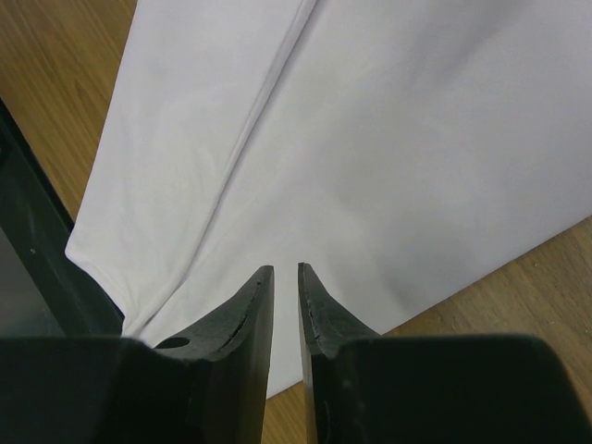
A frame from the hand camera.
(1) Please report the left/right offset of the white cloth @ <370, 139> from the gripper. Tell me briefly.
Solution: Should be 3.9 cm right.
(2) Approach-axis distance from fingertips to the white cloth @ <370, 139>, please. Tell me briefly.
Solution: 5.6 cm.
